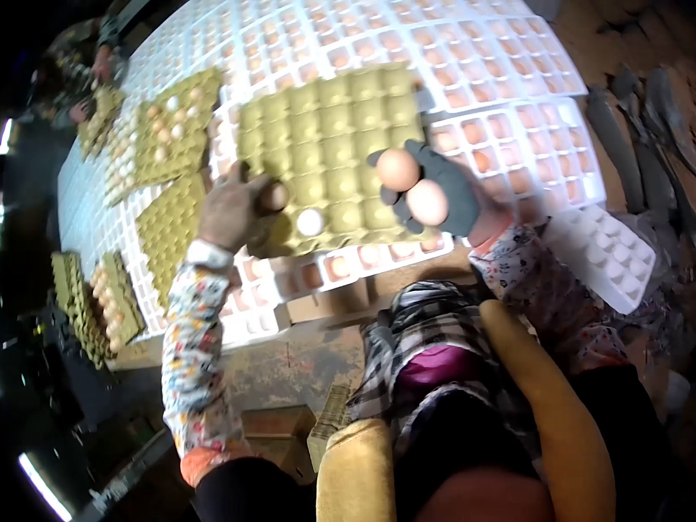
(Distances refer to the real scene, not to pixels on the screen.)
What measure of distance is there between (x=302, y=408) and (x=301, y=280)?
1298 mm

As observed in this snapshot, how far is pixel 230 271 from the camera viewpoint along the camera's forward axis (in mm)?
551

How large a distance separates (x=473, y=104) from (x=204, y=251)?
1.663 feet

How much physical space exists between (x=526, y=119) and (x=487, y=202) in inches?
13.56

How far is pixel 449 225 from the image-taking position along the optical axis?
0.873 ft

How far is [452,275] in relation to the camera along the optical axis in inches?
25.75

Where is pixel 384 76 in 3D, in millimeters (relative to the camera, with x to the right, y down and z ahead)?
(45, -273, 323)

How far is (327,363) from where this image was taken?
1.456 m

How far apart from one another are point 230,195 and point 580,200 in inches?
25.34

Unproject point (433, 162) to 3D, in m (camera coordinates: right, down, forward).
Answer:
(0.080, -0.095, 0.235)

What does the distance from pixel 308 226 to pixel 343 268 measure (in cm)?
16.8

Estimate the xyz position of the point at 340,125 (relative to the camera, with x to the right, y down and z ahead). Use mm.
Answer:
(-16, -210, 378)

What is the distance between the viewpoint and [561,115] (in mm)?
354

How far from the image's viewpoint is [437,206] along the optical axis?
0.823 feet

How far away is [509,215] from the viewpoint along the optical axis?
238mm

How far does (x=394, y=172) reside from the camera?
233 millimetres

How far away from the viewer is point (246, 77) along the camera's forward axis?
1.589 feet

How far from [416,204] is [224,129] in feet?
1.780
